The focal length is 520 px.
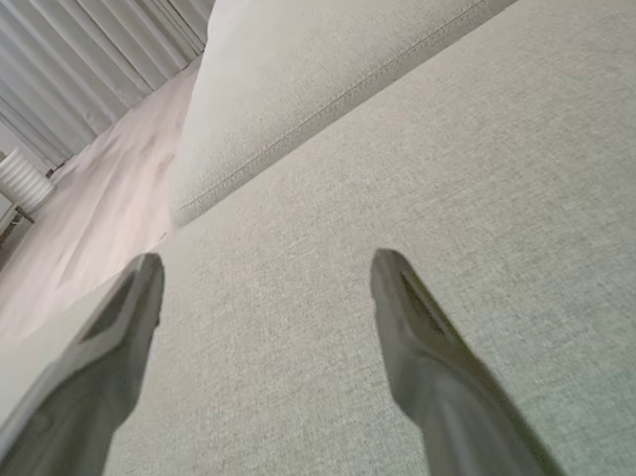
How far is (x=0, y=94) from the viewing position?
11.855 ft

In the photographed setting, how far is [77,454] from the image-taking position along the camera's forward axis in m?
0.066

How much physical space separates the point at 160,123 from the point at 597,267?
285.8cm

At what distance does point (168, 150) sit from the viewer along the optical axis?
7.438 ft

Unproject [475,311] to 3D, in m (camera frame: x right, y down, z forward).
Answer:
(0.060, 0.028, 0.208)

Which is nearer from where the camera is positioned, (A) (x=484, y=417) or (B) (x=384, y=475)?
(A) (x=484, y=417)

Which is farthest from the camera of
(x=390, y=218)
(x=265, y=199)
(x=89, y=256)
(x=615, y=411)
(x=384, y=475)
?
(x=89, y=256)

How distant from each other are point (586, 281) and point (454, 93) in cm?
18.3

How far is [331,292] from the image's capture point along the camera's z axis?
0.260 m

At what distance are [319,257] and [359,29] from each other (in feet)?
1.380

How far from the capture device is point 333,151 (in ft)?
1.254

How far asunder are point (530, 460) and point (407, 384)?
0.024m

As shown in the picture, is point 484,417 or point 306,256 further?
point 306,256

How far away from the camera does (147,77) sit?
12.157 ft

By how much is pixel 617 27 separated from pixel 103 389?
0.318 meters

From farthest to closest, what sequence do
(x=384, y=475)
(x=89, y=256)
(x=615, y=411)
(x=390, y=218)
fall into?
(x=89, y=256), (x=390, y=218), (x=384, y=475), (x=615, y=411)

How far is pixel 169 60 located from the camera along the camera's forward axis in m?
3.655

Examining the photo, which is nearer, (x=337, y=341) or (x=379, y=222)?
(x=337, y=341)

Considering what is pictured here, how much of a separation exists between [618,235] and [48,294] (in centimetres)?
202.4

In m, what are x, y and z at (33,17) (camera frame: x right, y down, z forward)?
(-1.991, -1.553, 3.365)

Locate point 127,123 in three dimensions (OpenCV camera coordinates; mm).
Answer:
(-1331, -799, 3467)

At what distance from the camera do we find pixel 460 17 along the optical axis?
548 millimetres

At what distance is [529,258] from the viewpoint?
211 millimetres
